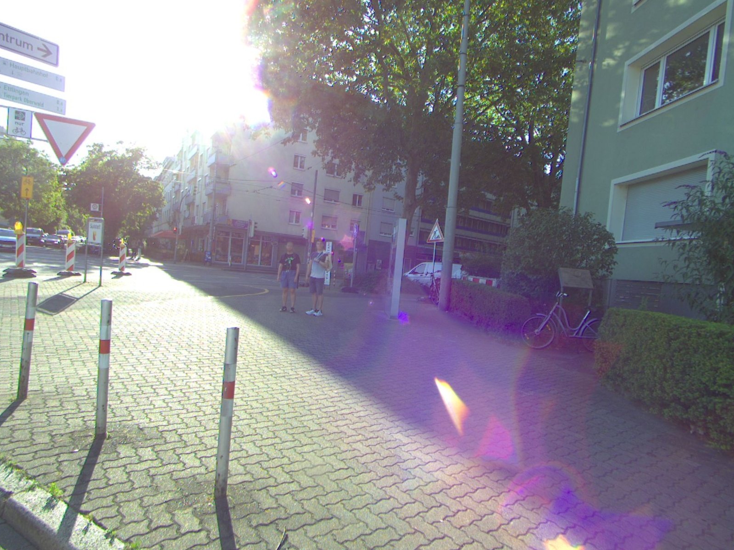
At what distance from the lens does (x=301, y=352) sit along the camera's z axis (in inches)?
260

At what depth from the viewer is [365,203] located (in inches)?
1985

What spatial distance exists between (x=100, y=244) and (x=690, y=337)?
43.3 ft

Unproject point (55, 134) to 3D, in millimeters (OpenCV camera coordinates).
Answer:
(-4797, -2090, 6896)

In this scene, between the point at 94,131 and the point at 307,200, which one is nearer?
the point at 94,131

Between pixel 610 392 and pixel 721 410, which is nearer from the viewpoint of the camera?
pixel 721 410

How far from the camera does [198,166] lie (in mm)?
54303

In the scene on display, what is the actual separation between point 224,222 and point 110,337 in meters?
37.7

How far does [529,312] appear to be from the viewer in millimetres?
8828

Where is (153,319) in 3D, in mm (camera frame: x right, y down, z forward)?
(-3900, 786, 8143)

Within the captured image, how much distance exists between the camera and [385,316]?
11.5 metres

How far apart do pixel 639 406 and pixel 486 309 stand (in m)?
4.62

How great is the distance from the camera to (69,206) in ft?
181

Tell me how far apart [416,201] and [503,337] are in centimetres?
1577

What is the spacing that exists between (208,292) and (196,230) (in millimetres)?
36617

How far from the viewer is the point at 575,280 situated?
9.05 metres

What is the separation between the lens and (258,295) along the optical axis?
14.6m

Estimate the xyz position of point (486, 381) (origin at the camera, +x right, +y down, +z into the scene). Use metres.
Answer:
(1.57, 1.36, 6.00)

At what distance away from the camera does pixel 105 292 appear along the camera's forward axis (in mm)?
11499

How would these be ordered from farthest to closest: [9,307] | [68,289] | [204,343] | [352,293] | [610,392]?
[352,293]
[68,289]
[9,307]
[204,343]
[610,392]

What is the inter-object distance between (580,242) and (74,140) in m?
9.27

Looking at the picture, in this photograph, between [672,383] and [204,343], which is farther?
[204,343]

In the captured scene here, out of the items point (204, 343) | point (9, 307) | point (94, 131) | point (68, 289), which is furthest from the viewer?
point (68, 289)
